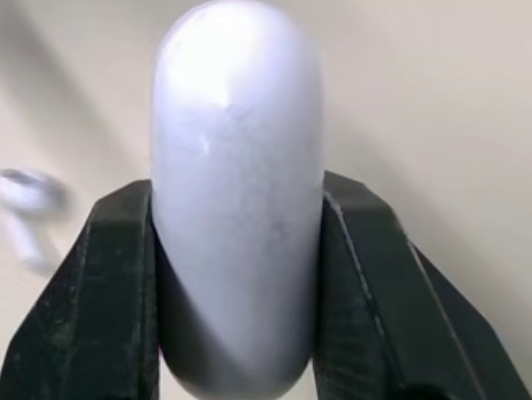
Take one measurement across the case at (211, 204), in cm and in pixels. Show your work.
Physical size ≈ 2.0 cm
Opposite edges: (151, 204), (321, 204)
Size in the image = 321 − 151 = 170 px
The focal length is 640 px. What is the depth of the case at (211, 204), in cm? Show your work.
Depth = focal length × physical size ÷ size in the image = 640 × 2.0 ÷ 170 = 7.5 cm
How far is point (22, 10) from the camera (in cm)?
22.6
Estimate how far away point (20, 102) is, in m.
0.21
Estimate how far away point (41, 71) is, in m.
0.21
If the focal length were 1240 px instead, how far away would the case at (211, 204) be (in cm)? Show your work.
Depth = focal length × physical size ÷ size in the image = 1240 × 2.0 ÷ 170 = 14.6 cm
